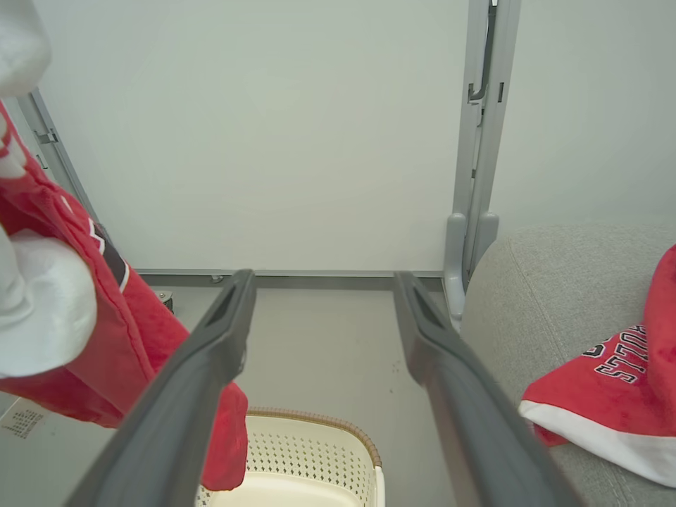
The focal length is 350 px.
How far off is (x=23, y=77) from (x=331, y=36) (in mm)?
644

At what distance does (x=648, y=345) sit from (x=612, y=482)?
0.102 meters

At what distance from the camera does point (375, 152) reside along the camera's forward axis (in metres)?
0.743

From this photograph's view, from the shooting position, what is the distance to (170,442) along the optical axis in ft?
0.191

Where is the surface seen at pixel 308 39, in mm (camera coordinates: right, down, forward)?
(-55, -407, 646)

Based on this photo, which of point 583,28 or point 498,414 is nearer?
point 498,414

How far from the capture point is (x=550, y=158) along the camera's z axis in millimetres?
707

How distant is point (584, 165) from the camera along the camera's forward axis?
706 millimetres

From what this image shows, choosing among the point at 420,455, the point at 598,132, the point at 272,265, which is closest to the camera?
the point at 420,455

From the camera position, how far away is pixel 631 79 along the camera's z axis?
2.038 feet

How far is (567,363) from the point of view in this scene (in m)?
0.317

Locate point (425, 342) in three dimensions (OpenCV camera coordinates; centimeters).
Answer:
(2.0, 2.1, 8.2)

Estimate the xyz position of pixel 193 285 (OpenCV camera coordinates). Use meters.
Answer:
(-0.452, 0.100, 1.048)

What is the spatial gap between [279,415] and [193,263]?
0.618 meters

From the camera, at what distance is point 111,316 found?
155 mm

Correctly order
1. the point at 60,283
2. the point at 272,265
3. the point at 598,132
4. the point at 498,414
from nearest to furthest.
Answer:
the point at 498,414 < the point at 60,283 < the point at 598,132 < the point at 272,265

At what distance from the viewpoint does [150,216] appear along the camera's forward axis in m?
0.901

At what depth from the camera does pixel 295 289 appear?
0.994 meters

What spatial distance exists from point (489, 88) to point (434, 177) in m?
0.192

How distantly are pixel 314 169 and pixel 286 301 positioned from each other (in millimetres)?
373

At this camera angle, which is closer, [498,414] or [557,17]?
[498,414]

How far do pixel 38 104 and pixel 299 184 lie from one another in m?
0.665

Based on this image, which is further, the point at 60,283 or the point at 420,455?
the point at 420,455
